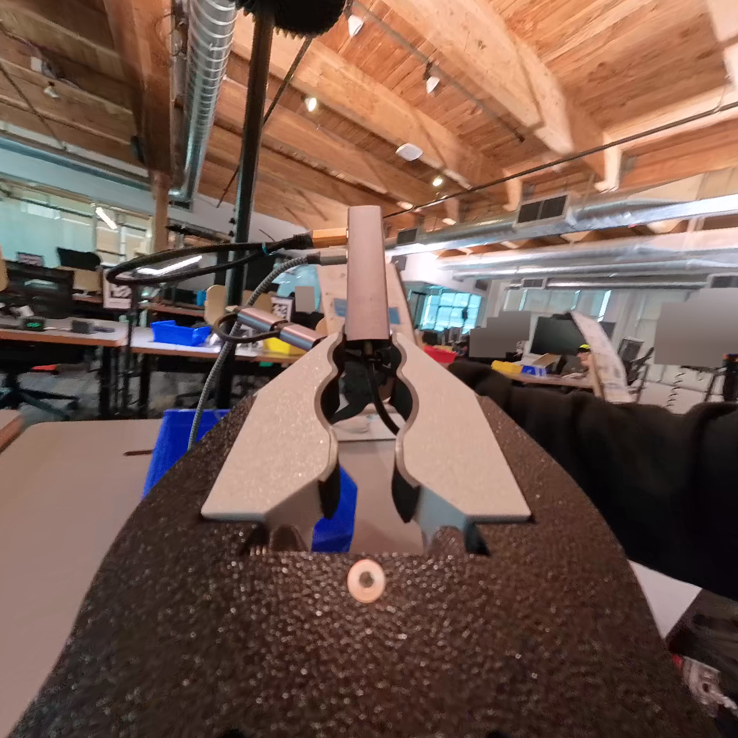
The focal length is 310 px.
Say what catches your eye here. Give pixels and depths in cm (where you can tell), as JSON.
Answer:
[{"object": "blue bin", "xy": [172, 443]}, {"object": "black pole", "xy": [251, 160], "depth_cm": 88.0}, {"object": "black cable", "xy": [191, 259]}, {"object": "slim grey hub", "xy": [366, 279], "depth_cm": 14.9}, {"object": "paper-covered board", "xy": [399, 303], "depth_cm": 89.9}, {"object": "pale table", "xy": [72, 499], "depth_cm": 40.7}]

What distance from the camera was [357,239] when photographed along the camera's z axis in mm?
159

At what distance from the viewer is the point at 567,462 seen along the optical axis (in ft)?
1.004

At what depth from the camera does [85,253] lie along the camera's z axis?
311.9 centimetres

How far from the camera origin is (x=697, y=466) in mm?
260

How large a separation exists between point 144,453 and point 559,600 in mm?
668

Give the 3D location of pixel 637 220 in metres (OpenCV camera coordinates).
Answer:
(2.885, -1.603, 3.332)

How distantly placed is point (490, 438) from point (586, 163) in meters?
4.627

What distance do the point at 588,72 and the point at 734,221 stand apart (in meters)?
3.661

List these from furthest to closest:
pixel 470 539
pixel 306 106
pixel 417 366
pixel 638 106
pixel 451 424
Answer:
pixel 306 106
pixel 638 106
pixel 417 366
pixel 451 424
pixel 470 539

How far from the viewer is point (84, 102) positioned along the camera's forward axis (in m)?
4.517

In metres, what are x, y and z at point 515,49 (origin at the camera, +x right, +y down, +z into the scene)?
(1.182, -2.576, 2.496)

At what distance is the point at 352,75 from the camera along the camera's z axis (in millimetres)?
3059

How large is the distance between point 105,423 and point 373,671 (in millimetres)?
805

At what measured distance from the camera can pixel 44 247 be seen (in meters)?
4.944

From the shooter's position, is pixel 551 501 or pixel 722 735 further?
pixel 722 735

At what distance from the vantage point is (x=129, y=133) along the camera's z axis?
487.4cm

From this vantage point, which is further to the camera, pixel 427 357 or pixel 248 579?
pixel 427 357
